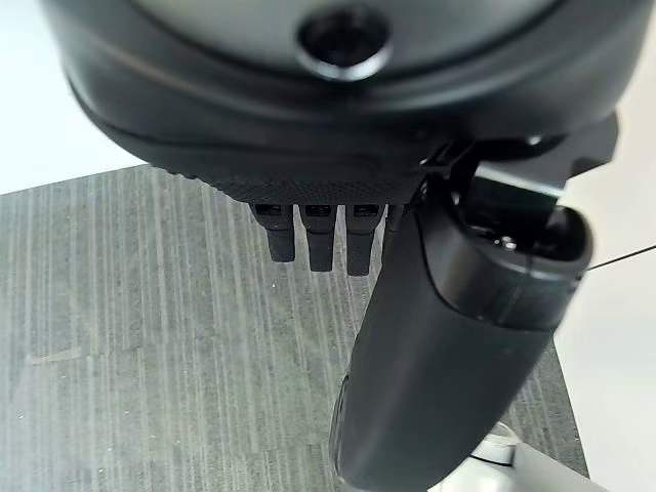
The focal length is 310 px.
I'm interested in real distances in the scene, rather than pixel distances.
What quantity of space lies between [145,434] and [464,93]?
2.402 feet

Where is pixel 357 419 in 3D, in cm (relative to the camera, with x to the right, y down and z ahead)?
(0.4, 4.4, 8.5)

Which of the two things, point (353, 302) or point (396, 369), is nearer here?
point (396, 369)

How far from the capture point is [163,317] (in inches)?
23.73

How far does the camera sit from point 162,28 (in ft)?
0.140

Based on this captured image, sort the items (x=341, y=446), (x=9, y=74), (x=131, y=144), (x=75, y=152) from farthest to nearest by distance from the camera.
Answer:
(x=75, y=152) → (x=9, y=74) → (x=341, y=446) → (x=131, y=144)

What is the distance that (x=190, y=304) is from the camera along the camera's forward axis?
605 mm

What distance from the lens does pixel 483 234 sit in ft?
0.198

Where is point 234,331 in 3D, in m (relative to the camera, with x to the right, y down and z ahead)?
(-0.206, 0.140, 0.594)

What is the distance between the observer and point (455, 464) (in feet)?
0.265

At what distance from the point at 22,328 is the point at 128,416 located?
292 mm

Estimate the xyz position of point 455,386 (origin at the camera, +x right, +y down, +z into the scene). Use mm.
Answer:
(23, 26, 64)

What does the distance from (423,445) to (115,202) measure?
2.577 feet

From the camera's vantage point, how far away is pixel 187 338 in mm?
594

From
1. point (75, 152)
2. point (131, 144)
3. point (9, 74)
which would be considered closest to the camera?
point (131, 144)

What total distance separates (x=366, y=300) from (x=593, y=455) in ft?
1.451

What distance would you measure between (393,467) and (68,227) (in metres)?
0.826

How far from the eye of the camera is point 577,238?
0.055 meters

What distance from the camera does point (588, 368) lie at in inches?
18.93

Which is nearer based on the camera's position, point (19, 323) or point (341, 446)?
point (341, 446)

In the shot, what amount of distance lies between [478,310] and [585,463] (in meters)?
0.696

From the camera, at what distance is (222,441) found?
0.562m

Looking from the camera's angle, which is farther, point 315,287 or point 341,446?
point 315,287
